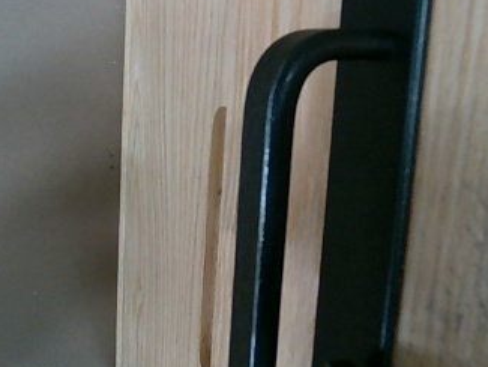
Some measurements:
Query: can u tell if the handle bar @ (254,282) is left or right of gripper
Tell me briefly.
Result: Right, I think.
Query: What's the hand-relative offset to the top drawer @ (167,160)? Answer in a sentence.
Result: I'd say 0.1 centimetres to the right, 2.6 centimetres up and 13.6 centimetres forward.
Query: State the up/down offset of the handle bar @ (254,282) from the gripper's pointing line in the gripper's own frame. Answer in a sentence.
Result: Nudge it 2.8 centimetres up.
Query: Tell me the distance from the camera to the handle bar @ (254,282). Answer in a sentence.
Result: It's about 13.2 centimetres away.
